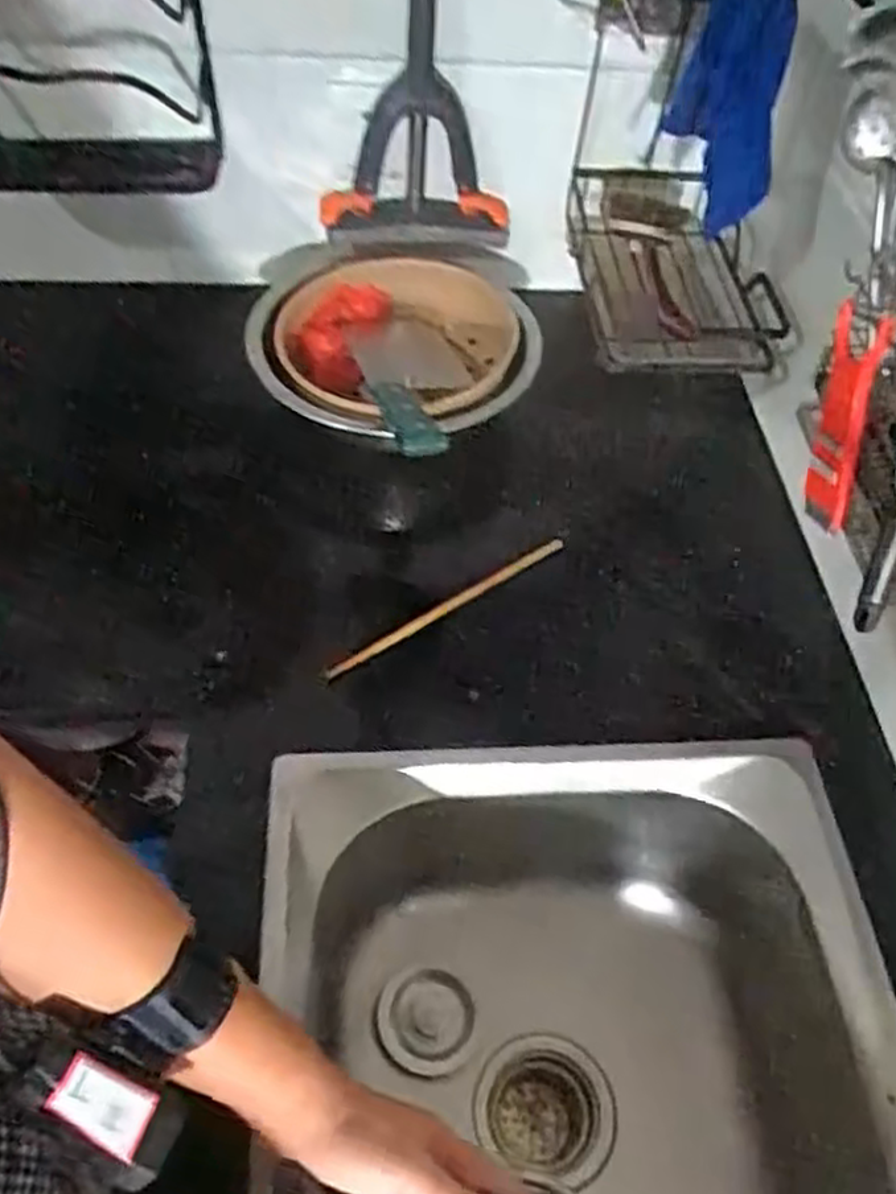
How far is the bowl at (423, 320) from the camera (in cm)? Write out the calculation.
Edges: (243, 346), (541, 346)
Real size ≈ 27.3 cm
Size in pixels = 541 − 243 = 298 px
Focal length ≈ 910 px
Depth = focal length × real size ÷ size in pixels = 910 × 27.3 ÷ 298 = 83.4 cm
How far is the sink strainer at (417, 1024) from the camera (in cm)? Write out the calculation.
Edges: (423, 968), (424, 1079)
Real size ≈ 8.8 cm
Size in pixels = √((424 − 423)² + (1079 − 968)²) = 111 px
Depth = focal length × real size ÷ size in pixels = 910 × 8.8 ÷ 111 = 72.1 cm
